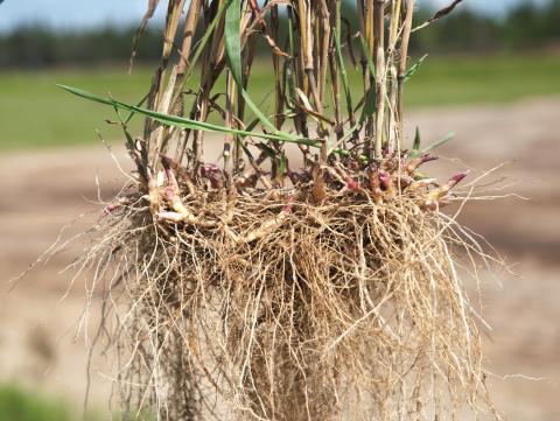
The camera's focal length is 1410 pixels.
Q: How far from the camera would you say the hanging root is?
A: 73.8 cm
